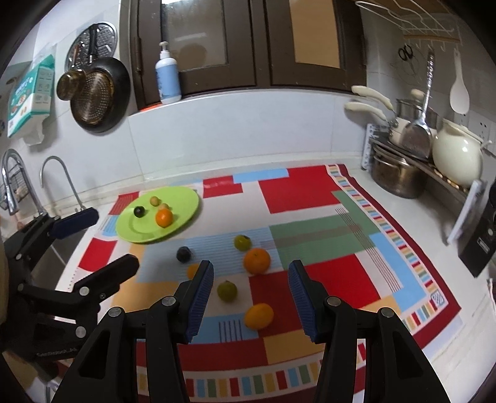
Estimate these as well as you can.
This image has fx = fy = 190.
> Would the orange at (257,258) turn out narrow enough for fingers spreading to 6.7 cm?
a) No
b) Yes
b
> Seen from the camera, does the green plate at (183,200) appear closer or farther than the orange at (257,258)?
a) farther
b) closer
a
